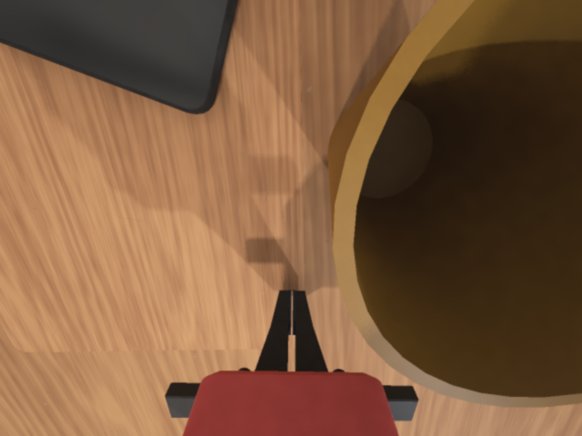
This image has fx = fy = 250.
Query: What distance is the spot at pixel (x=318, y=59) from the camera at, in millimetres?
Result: 113
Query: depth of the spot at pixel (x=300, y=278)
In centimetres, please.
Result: 15.6
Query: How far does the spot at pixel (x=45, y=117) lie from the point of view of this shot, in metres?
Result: 0.124
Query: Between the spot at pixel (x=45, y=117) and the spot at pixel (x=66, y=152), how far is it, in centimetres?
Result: 1.8
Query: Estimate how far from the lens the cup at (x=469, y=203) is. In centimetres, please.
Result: 9.6
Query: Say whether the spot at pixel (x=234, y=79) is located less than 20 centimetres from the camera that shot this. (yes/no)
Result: yes
